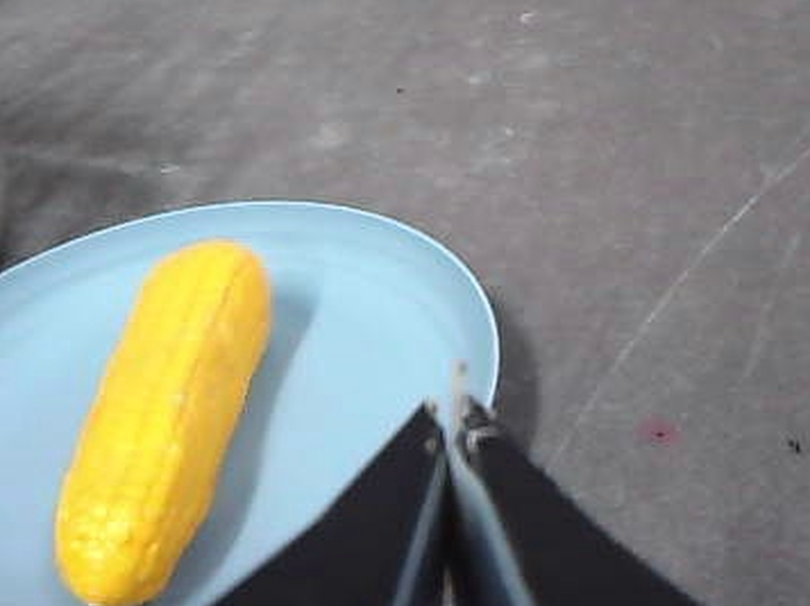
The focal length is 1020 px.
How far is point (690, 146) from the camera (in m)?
0.440
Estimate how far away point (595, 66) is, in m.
0.520
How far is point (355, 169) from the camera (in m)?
0.461
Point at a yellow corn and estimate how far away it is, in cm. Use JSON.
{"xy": [139, 486], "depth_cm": 26.0}
